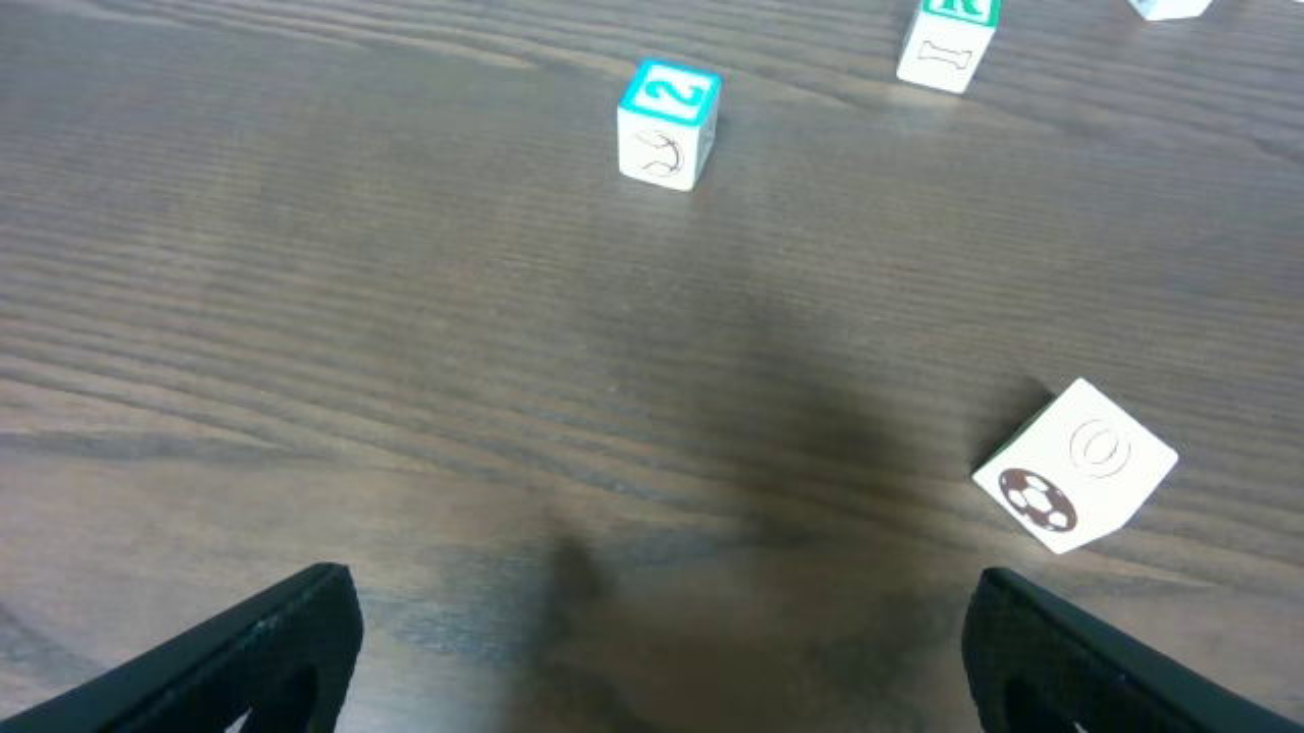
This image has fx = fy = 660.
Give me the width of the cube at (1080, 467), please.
About 1.5 in.
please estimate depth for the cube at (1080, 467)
It's 6.5 in away.
